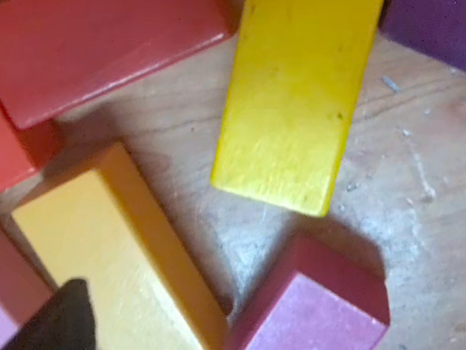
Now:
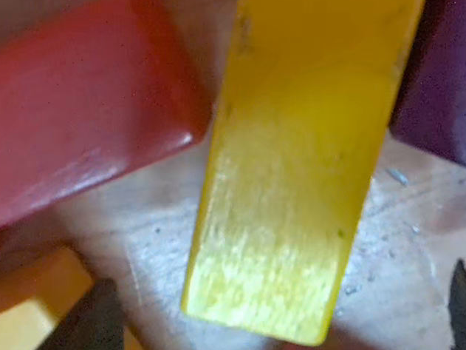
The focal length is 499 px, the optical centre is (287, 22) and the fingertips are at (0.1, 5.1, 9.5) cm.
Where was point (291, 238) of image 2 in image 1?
[300, 120]
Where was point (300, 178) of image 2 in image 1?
[307, 67]
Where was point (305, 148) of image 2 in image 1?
[311, 41]
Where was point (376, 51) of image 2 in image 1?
out of view
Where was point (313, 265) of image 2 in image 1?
[318, 144]
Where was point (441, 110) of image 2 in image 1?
[419, 13]
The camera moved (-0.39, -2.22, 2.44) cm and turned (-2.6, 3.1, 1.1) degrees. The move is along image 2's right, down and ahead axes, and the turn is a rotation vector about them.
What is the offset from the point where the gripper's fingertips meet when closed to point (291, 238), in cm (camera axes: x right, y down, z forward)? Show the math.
In image 1: (300, 120)
Lens distortion: small
Corrected for the turn = (300, 120) rotated by (2.6, -3.1, -1.1) degrees = (275, 97)
Shift in y = 97 - 238 = -141 px
Pixels from centre = 97 - 22 = 75 px
Depth = (focal length * move down - pixels from centre * move ahead) / shift = (499 * (-2.22) - 75 * 2.44) / (-141) = (-1107.78 - 183) / (-141) = -1290.78 / (-141) = 9.2 cm
Right of the camera ~ 0.1 cm
Down from the camera ~ 3.7 cm
Offset = (right, down, depth) - fingertips = (0.1, 3.7, 9.2) - (0.1, 5.1, 9.5) = (0.0, -1.4, -0.3) cm
Would closing now pinch that exact spot? maybe
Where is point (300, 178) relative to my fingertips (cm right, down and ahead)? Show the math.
In image 1: (307, 67)
Lens distortion: small
Corrected for the turn = (307, 67) rotated by (2.6, -3.1, -1.1) degrees = (281, 44)
Shift in y = 44 - 178 = -134 px
Pixels from centre = 44 - 22 = 22 px
Depth = (focal length * move down - pixels from centre * move ahead) / shift = (499 * (-2.22) - 22 * 2.44) / (-134) = (-1107.78 - 53.68) / (-134) = -1161.46 / (-134) = 8.7 cm
Right of the camera ~ 0.2 cm
Down from the camera ~ 2.5 cm
Offset = (right, down, depth) - fingertips = (0.2, 2.5, 8.7) - (0.1, 5.1, 9.5) = (0.1, -2.6, -0.8) cm
Would closing now pinch that exact spot? no
